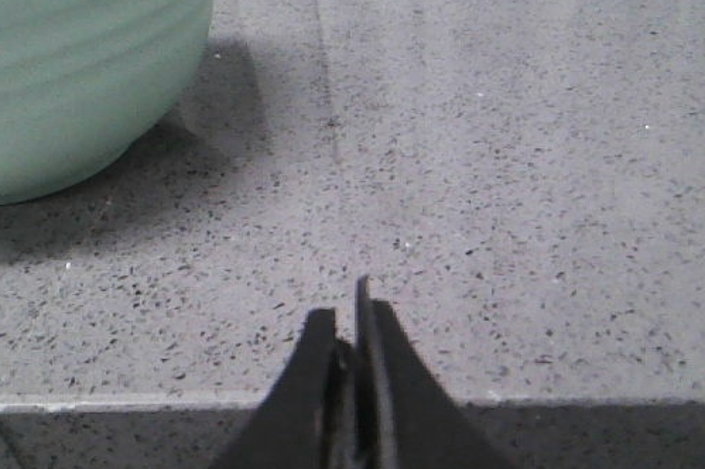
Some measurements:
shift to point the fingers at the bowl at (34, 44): left by 3.6 inches and up by 1.3 inches
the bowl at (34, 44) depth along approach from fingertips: 4.0 inches
